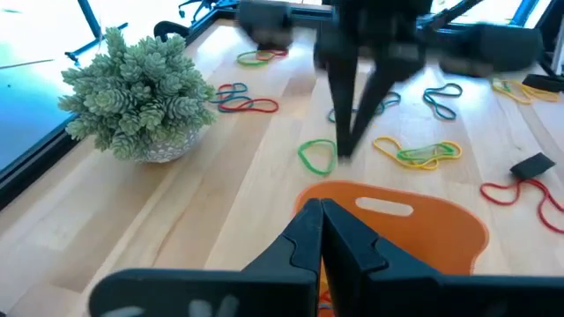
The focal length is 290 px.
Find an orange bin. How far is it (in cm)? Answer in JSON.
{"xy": [441, 233], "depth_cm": 23.7}
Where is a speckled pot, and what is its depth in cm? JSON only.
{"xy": [163, 152], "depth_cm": 33.4}
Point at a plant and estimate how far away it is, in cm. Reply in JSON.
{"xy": [142, 95], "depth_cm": 27.3}
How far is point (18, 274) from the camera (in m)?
0.257
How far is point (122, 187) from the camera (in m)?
0.331
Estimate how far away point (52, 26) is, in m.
2.699
